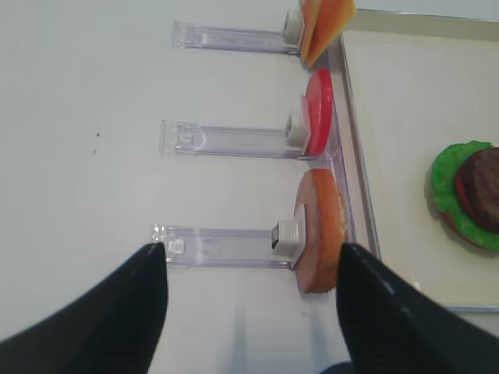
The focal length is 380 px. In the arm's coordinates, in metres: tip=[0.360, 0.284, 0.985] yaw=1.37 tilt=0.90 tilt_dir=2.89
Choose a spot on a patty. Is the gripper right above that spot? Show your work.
Patty: at (477, 177)
Where the gripper would land: (234, 339)
Error right in the image ≈ 0.218 m
Error up in the image ≈ 0.130 m
Image right, in the arm's axes = (cos(yaw), sin(yaw)) = (cos(1.37), sin(1.37)) = (0.199, 0.980)
Image up, in the arm's axes = (-sin(yaw), cos(yaw)) = (-0.980, 0.199)
Move = error right × image right + error up × image up = 0.218 × (0.199, 0.980) + 0.130 × (-0.980, 0.199) = (-0.084, 0.240) m
New position = tip + move = (0.360, 0.284) + (-0.084, 0.240) = (0.276, 0.524) m
Length of the move = √((-0.084)² + 0.240²) = 0.254 m
Lined up (within 0.02 m)? 0.254 ≥ 0.02, so no
